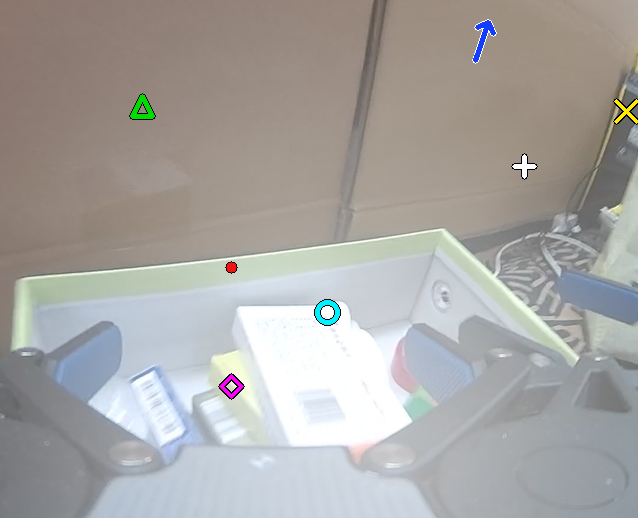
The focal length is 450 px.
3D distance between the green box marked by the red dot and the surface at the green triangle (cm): 10.3
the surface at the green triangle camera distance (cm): 21.6
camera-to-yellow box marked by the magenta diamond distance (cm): 23.1
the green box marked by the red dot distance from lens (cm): 25.1
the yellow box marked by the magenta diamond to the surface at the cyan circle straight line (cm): 7.8
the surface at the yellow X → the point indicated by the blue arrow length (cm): 40.6
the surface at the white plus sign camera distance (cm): 48.1
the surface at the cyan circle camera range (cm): 27.7
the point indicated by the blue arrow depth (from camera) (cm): 32.7
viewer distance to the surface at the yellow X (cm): 54.8
